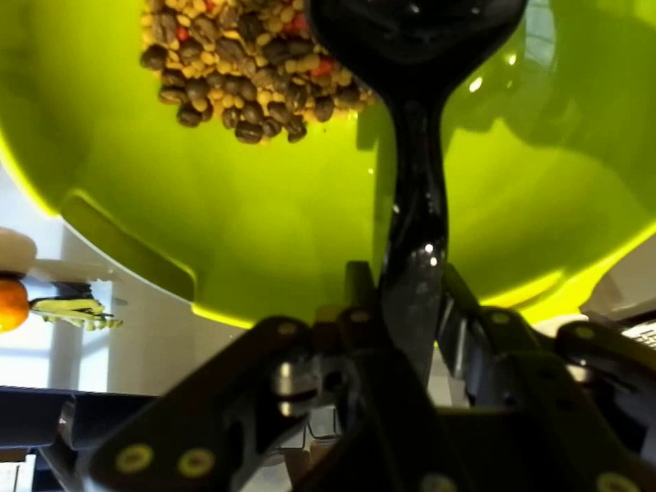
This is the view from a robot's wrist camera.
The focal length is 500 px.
measured depth of the surface at 396,279 ... 146 millimetres
sensor-to-surface at 179,472 distance ... 81 millimetres
front-most of the surface at 198,145, the surface at 441,203 ... the surface at 441,203
the surface at 551,247 distance from viewpoint ... 183 millimetres
closer: the surface at 598,359 or the surface at 531,72 ... the surface at 598,359
